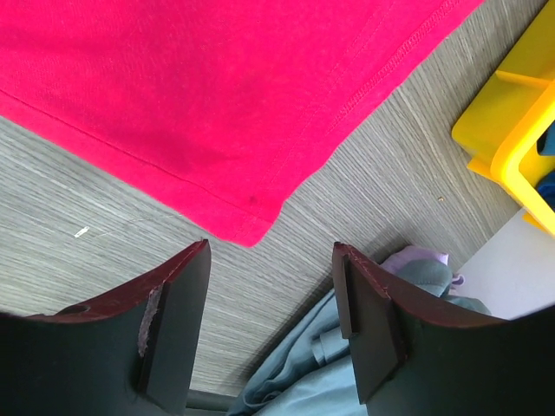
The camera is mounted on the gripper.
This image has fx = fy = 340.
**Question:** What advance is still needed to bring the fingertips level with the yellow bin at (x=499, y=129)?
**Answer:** 4 inches

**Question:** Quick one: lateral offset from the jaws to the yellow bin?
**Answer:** right 6 inches

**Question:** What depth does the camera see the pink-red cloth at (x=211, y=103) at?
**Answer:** 7 inches

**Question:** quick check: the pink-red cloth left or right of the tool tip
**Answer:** left

